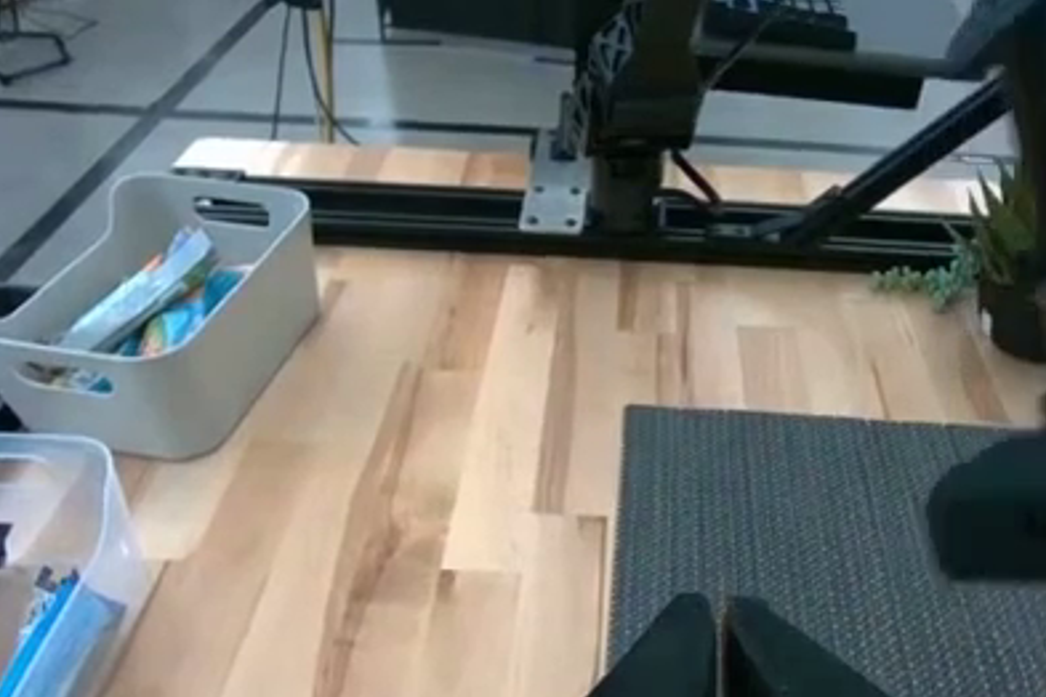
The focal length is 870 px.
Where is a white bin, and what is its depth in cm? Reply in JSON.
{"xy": [171, 408], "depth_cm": 47.9}
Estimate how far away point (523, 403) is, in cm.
56.1
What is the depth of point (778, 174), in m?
0.788
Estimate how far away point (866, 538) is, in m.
0.491
